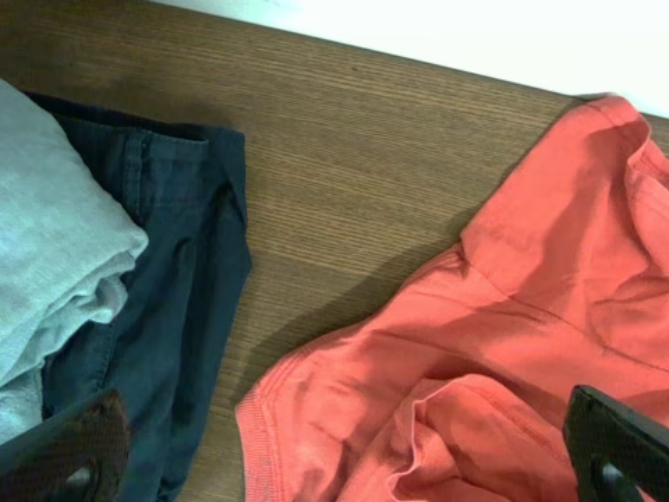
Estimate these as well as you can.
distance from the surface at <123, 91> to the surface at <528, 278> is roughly 28.7 cm
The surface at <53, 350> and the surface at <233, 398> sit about 10.1 cm from each other.
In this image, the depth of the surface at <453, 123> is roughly 29.7 cm.
